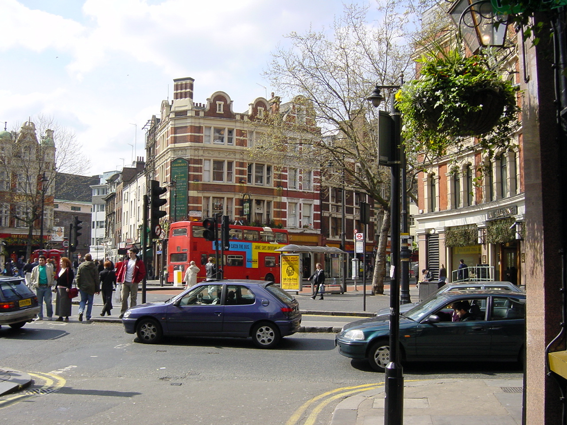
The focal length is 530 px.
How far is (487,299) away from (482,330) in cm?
55

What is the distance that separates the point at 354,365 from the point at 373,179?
17.1 meters

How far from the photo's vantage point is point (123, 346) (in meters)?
11.2

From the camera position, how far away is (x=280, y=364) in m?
9.53

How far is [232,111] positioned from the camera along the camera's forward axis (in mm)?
47531

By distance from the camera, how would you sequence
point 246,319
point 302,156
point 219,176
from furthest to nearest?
point 219,176, point 302,156, point 246,319

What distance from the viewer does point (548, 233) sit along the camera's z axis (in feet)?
13.9

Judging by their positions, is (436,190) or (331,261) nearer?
(436,190)

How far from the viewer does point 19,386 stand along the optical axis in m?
7.66

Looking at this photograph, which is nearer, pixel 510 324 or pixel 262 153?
pixel 510 324

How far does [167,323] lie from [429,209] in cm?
2505

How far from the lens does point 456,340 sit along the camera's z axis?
869 cm

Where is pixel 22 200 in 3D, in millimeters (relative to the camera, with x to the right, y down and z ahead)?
(-21326, -959, 43281)

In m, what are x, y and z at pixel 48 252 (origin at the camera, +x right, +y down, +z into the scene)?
(-17.71, 3.02, 39.94)

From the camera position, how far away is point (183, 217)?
4438 cm

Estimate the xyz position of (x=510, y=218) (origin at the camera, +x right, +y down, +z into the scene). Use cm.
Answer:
(1090, 27, 2544)

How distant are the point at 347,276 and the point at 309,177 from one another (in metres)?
12.0

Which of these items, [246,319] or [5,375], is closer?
[5,375]

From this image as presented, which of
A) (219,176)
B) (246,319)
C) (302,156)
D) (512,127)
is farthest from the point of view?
(219,176)

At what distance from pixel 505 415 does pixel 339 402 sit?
2.08 meters

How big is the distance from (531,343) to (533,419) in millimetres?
625

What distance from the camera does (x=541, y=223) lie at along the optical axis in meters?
4.29

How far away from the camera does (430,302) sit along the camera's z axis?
9.39 metres
